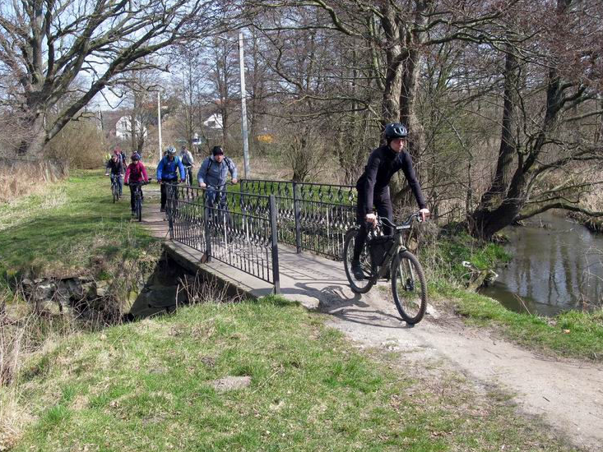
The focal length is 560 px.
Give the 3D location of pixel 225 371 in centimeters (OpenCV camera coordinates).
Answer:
(-65, 126, 479)

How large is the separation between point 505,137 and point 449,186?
2.44m

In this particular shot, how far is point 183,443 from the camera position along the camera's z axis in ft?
12.0

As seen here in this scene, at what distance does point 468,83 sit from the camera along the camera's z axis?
12.9m

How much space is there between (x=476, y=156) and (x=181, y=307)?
962 cm

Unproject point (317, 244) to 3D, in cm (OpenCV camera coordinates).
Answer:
(27, 32, 968)

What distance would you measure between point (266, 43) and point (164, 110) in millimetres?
37398

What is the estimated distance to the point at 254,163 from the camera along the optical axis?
28105 mm

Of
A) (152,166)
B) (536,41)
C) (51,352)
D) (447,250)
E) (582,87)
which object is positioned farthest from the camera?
(152,166)

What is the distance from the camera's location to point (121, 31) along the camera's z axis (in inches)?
946

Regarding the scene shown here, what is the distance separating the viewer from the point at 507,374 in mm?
4712

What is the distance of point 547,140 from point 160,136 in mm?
29634

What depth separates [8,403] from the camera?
13.4 ft

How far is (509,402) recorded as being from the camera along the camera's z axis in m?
4.18

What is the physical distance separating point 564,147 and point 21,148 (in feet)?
78.9

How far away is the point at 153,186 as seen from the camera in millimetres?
26356

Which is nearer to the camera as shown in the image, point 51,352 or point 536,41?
point 51,352

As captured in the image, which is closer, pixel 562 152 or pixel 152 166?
pixel 562 152

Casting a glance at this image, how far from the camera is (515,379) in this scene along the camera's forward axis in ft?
15.1

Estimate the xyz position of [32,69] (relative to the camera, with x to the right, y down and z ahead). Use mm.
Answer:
(-12317, -7173, 25618)

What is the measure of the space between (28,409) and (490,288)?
37.5ft

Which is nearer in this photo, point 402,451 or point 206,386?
point 402,451

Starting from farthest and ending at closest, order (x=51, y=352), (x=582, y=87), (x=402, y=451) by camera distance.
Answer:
(x=582, y=87) > (x=51, y=352) > (x=402, y=451)
